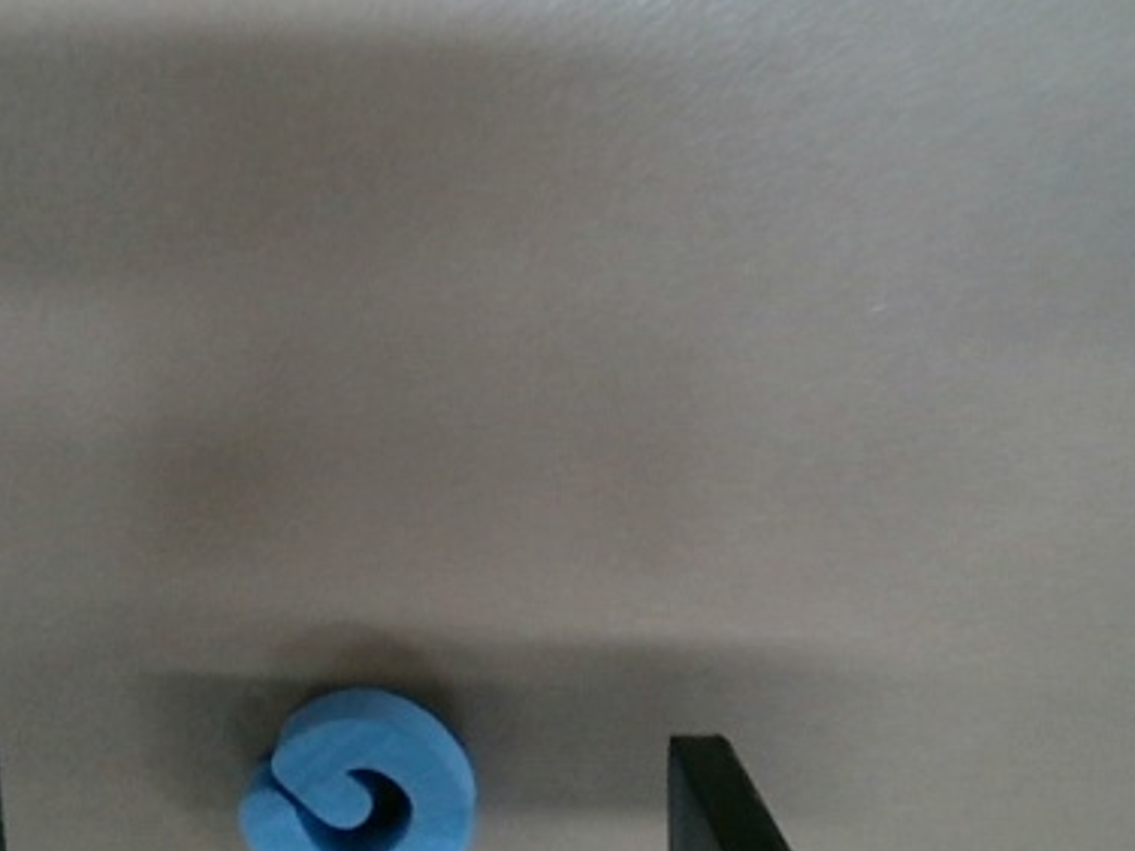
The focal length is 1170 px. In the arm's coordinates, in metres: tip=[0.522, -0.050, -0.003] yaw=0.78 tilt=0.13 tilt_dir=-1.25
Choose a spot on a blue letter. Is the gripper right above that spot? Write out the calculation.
Blue letter: pixel (360, 804)
Spot straight below the gripper: (334, 764)
Offset right in the image ≈ 0.004 m
Offset up in the image ≈ -0.005 m
Image right, in the arm's axes = (cos(yaw), sin(yaw)) = (cos(0.78), sin(0.78)) = (0.711, 0.703)
Image up, in the arm's axes = (-sin(yaw), cos(yaw)) = (-0.703, 0.711)
Move = offset right · image right + offset up · image up = 0.004 · (0.711, 0.703) + (-0.005) · (-0.703, 0.711) = (0.006, -0.001) m
Target = tip + move = (0.522, -0.050) + (0.006, -0.001) = (0.528, -0.051) m
Distance to move = √(0.006² + (-0.001)²) = 0.006 m
Lined up (within 0.02 m)? 0.006 < 0.02, so yes
